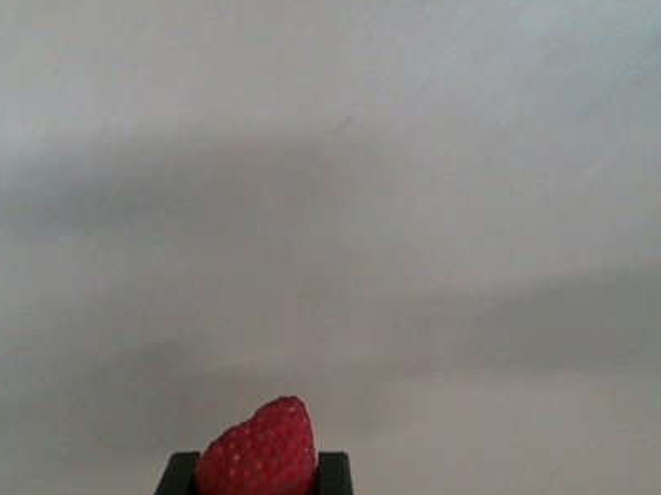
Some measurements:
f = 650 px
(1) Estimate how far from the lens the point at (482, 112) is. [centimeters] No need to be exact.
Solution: ~23 cm
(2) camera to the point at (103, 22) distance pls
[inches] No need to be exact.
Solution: ~9 in
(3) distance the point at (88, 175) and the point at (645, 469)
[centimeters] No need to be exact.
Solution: ~24 cm
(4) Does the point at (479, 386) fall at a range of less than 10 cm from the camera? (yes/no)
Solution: no
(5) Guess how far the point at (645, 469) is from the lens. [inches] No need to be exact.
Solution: ~10 in
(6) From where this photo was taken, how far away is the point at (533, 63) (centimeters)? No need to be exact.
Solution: ~22 cm
